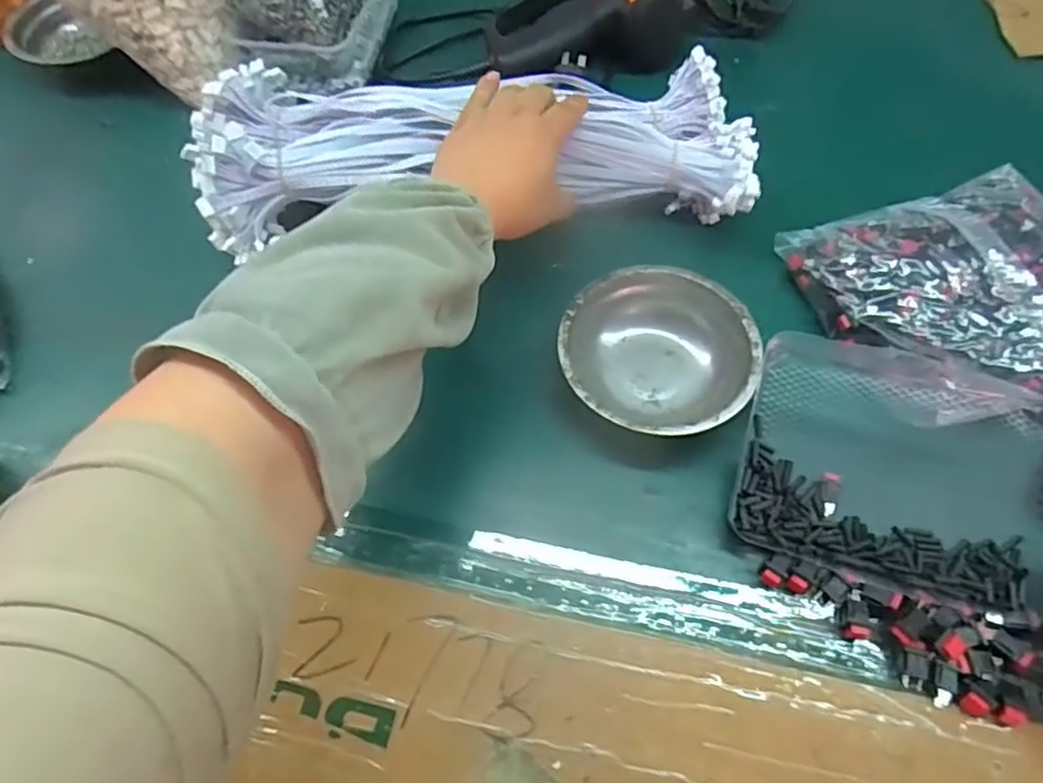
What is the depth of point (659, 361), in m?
0.418
